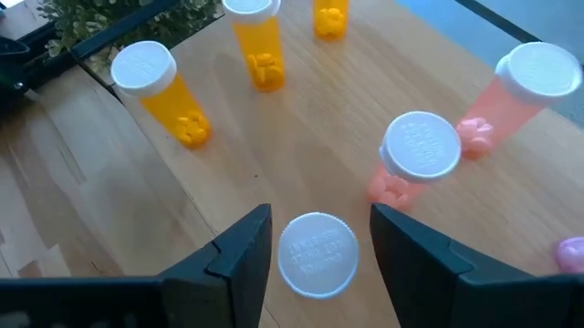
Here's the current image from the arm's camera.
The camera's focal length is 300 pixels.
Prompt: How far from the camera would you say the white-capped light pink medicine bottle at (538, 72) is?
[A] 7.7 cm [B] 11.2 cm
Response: [B] 11.2 cm

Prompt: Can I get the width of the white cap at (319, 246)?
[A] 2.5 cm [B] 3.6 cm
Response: [A] 2.5 cm

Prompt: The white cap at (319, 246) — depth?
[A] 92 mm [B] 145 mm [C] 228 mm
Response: [A] 92 mm

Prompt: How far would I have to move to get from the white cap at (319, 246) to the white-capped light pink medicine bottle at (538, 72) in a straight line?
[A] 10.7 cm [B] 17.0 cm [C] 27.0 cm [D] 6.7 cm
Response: [A] 10.7 cm

